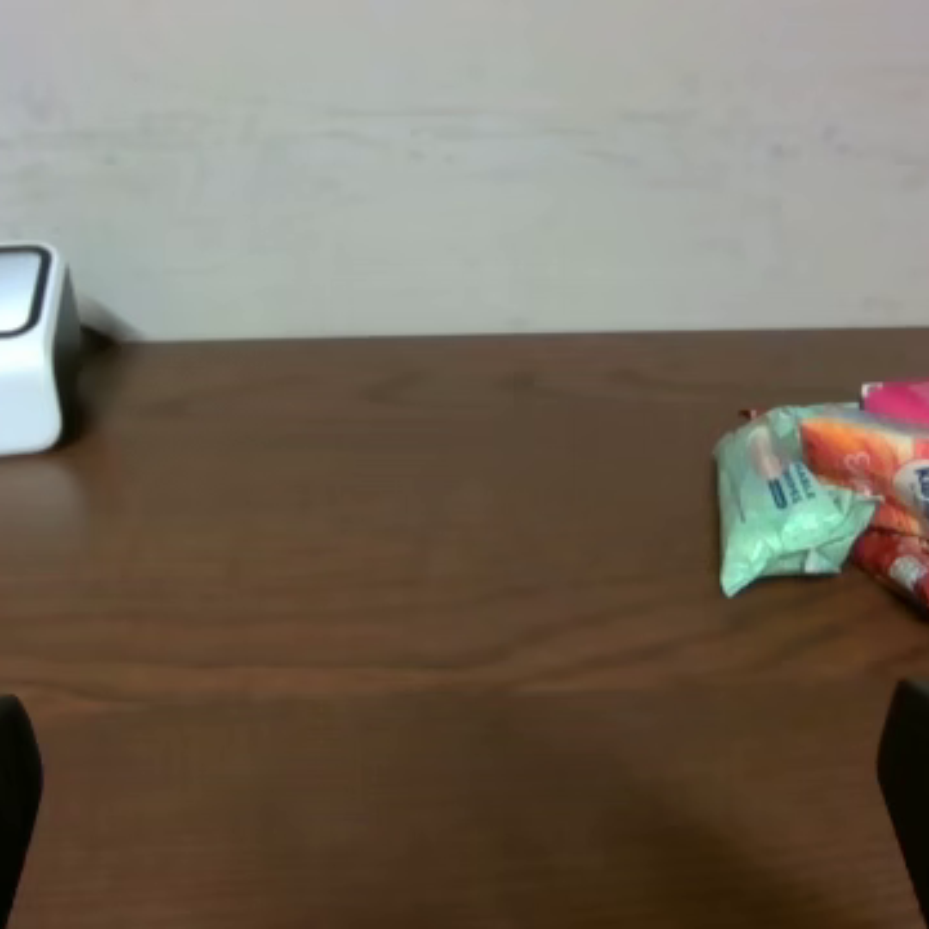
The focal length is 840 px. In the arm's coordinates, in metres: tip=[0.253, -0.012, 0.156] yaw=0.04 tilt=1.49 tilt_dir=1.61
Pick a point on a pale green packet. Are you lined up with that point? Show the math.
Pale green packet: at (793, 517)
Spot straight below the gripper: below the image
Error right in the image ≈ 0.152 m
Error up in the image ≈ 0.245 m
Image right, in the arm's axes = (cos(yaw), sin(yaw)) = (cos(0.04), sin(0.04)) = (0.999, 0.040)
Image up, in the arm's axes = (-sin(yaw), cos(yaw)) = (-0.040, 0.999)
Move = error right · image right + error up · image up = 0.152 · (0.999, 0.040) + 0.245 · (-0.040, 0.999) = (0.142, 0.251) m
Target = tip + move = (0.253, -0.012) + (0.142, 0.251) = (0.395, 0.239) m
Length of the move = √(0.142² + 0.251²) = 0.288 m
Lined up (within 0.02 m)? 0.288 ≥ 0.02, so no
